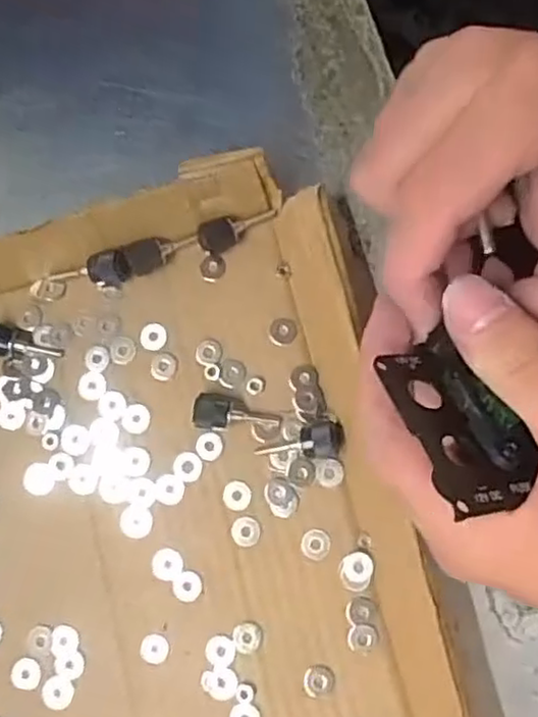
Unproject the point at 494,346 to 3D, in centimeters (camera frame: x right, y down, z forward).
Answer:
(6.2, -0.4, 19.0)

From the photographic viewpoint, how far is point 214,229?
0.312m

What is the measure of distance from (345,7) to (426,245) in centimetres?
19.2

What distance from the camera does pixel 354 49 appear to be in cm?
32.7

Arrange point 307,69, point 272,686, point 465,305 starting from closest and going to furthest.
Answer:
point 465,305 → point 272,686 → point 307,69

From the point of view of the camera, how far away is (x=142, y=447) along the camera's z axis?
30.6 centimetres

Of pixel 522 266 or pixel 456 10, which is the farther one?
pixel 456 10

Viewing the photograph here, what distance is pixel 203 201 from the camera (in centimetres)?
30.0

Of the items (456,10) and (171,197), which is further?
(456,10)

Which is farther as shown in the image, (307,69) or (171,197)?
(307,69)

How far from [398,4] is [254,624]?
33.63 inches

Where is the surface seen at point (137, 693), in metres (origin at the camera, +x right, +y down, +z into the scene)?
(-0.054, 0.136, 0.293)

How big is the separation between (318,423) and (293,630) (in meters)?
0.085

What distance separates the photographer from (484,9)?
922 mm

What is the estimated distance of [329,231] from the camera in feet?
0.949

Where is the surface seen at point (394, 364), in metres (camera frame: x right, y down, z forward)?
(0.037, 0.002, 0.206)

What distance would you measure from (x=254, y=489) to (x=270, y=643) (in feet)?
0.203

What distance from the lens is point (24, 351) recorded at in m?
0.314

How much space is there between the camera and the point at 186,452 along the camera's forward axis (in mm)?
304

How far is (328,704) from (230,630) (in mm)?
48

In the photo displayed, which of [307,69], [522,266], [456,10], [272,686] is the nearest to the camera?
[522,266]

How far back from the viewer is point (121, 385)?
0.311 m

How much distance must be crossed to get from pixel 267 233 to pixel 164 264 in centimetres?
4.9
